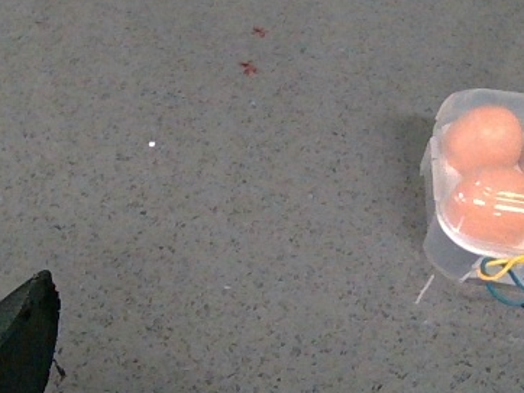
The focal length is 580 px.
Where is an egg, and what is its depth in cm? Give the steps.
Location: (488, 135)
Edges: (443, 142), (522, 133)
Span in the image = √((522 - 443)² + (142 - 133)²) = 80 px
Actual span ≈ 4.4 cm
Depth = focal length × actual span / span in the image = 580 × 4.4 / 80 = 31.9 cm
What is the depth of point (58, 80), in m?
0.405
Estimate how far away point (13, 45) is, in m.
0.430
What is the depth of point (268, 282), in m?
0.304
